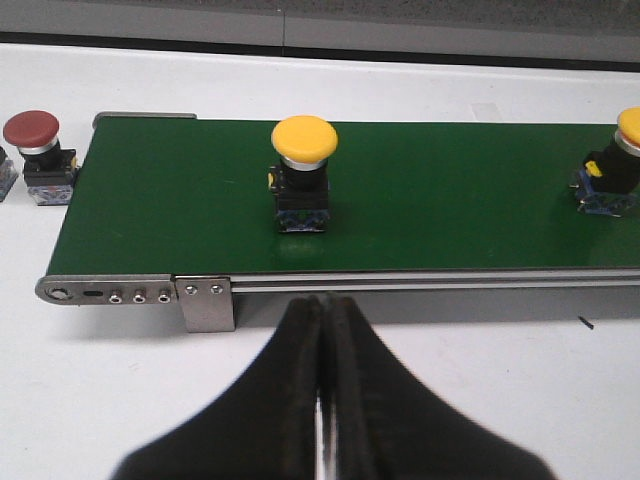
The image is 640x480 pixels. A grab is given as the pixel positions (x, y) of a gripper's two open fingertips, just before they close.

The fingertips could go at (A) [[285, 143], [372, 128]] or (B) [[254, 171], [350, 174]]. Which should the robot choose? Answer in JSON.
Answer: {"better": "B", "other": "finger_hits_object"}

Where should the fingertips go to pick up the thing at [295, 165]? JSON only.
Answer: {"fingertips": [[255, 169], [349, 171]]}

